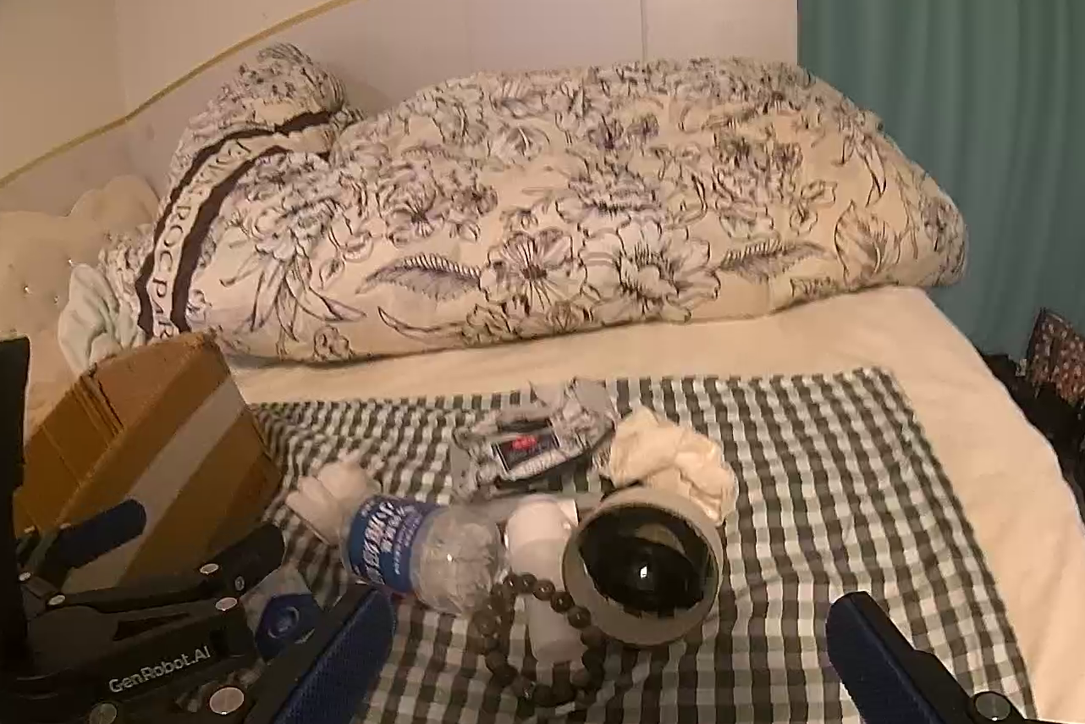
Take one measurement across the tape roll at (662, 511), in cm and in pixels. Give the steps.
True size ≈ 8.5 cm
Edges: (596, 508), (700, 624)
Size in pixels = √((700 - 596)² + (624 - 508)²) = 156 px
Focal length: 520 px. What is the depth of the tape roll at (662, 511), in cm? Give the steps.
Distance from the camera = focal length × true size / size in pixels = 520 × 8.5 / 156 = 28.3 cm
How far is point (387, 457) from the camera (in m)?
0.41
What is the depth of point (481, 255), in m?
0.49
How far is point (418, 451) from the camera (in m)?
0.42
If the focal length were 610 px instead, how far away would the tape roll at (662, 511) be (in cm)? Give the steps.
Distance from the camera = focal length × true size / size in pixels = 610 × 8.5 / 156 = 33.2 cm
